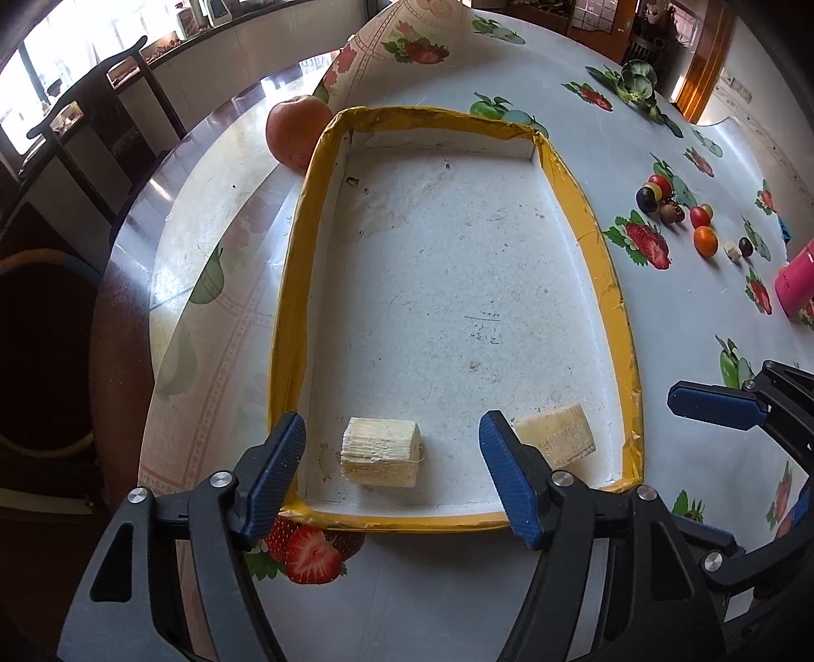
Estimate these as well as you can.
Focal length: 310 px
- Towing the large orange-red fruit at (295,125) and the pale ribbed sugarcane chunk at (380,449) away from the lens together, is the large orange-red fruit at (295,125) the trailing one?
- no
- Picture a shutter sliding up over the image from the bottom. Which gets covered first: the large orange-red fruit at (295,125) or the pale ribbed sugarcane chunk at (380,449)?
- the pale ribbed sugarcane chunk
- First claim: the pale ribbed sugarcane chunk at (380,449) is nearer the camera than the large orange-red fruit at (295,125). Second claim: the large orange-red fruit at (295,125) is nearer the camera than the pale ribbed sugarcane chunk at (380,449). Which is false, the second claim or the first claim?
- the second claim
